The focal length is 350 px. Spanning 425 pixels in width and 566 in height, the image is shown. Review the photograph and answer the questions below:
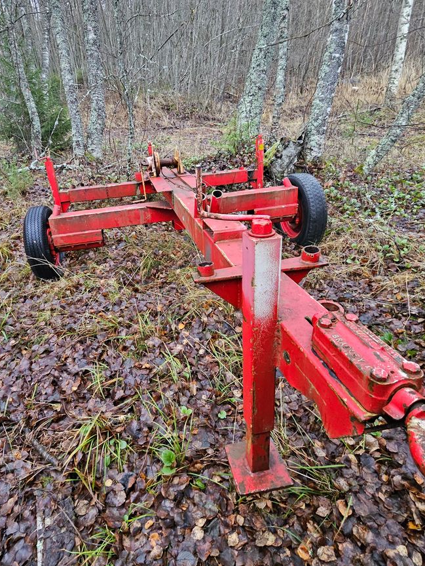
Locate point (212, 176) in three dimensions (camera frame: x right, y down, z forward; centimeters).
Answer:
(-1, -132, 426)

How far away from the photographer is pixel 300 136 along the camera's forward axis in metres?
5.56

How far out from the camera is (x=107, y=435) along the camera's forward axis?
2461 millimetres

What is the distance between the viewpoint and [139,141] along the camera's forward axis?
9786mm

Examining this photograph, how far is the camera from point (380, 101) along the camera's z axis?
11.4 meters

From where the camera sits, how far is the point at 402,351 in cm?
280

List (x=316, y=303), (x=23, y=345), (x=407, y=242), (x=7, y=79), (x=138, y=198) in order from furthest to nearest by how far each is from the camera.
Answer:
(x=7, y=79) → (x=138, y=198) → (x=407, y=242) → (x=23, y=345) → (x=316, y=303)

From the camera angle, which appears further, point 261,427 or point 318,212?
point 318,212

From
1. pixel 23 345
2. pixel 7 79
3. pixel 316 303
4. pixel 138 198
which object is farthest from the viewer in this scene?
pixel 7 79

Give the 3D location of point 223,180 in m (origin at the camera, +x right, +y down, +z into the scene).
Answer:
(0.12, -1.30, 4.37)

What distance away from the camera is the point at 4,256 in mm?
4569

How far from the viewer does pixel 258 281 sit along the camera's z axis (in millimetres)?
1330

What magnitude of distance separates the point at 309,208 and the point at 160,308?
1.88 m

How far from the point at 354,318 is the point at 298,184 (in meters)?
2.85

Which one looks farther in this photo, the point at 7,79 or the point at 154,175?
the point at 7,79

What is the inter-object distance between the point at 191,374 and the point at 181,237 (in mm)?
2347

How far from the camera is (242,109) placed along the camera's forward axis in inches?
306

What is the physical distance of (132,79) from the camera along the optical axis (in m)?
6.91

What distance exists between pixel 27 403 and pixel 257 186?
3.68 meters

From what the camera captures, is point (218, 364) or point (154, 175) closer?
point (218, 364)

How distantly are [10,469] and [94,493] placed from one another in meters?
0.63

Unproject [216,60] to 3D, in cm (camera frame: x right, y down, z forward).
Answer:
(12, -894, 1369)

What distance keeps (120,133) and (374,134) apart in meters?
7.25
